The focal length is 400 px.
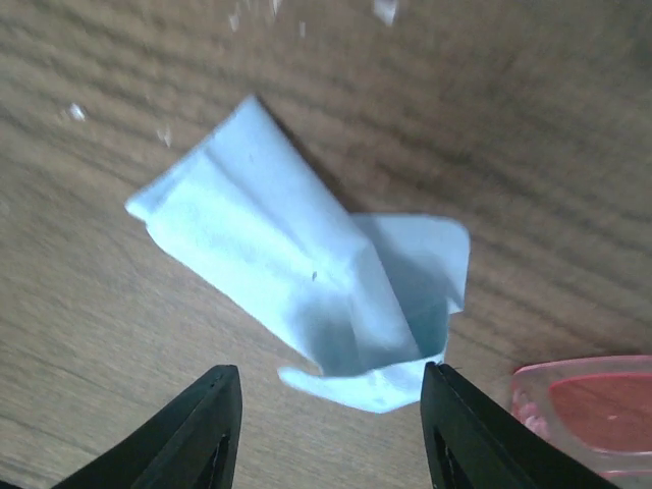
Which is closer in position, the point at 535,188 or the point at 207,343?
the point at 535,188

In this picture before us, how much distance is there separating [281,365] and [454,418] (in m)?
0.109

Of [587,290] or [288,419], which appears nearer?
[587,290]

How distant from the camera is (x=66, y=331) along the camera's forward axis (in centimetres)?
17.5

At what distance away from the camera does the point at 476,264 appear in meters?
0.152

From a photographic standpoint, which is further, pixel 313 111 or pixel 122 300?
pixel 122 300

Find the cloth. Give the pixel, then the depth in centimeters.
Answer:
(305, 276), 15.6 centimeters

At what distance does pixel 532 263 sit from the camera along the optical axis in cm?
15.1

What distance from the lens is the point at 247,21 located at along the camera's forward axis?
13.4cm

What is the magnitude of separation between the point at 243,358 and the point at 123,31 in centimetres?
13.3

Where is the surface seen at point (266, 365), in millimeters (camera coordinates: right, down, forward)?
(-25, 52, 172)

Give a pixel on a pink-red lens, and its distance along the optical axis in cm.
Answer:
[581, 409], 16.7 cm

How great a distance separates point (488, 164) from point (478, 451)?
0.105m

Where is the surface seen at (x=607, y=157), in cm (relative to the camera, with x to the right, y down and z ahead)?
(9.9, -3.1, 13.8)

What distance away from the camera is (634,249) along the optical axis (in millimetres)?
146

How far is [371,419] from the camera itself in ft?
0.578

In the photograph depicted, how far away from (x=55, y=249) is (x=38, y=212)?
16mm

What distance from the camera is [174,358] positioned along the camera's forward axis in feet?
0.573

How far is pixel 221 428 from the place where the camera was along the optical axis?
0.081m
